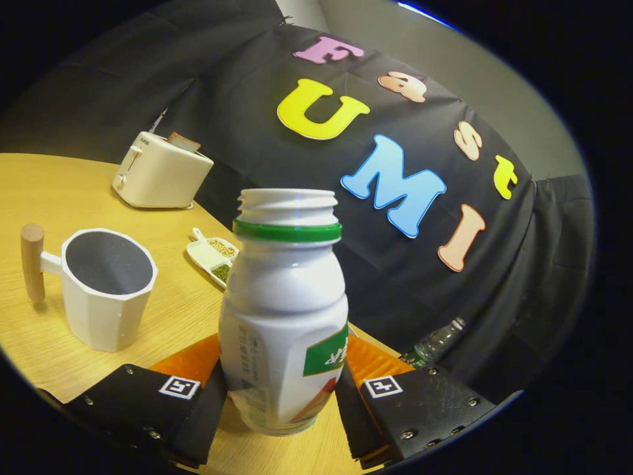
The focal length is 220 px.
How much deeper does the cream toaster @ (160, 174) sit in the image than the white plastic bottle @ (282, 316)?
The gap is 0.267 meters.
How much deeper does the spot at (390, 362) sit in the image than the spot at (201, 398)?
The gap is 0.041 meters.
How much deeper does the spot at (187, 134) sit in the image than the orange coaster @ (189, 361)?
The gap is 0.546 meters.
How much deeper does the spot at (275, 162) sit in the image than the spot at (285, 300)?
The gap is 0.590 meters.
